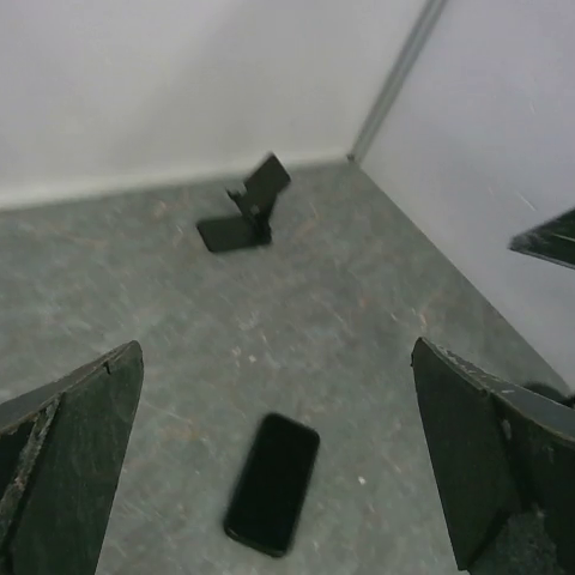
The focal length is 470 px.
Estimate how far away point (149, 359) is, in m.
0.577
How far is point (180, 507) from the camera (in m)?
0.483
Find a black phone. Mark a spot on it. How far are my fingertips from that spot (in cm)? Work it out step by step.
Where the fingertips would meet: pixel (277, 348), depth ≈ 14.9 cm
Black phone: pixel (271, 490), depth ≈ 51.4 cm
Ahead = object depth − fingertip depth = 51.4 − 14.9 = 36.5 cm
Right of the fingertips ≈ -1.1 cm
Down from the fingertips ≈ 20.2 cm
Straight-line distance = √(ahead² + right² + down²) = √(36.5² + (-1.1)² + 20.2²) = 41.7 cm
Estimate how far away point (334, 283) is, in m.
0.776
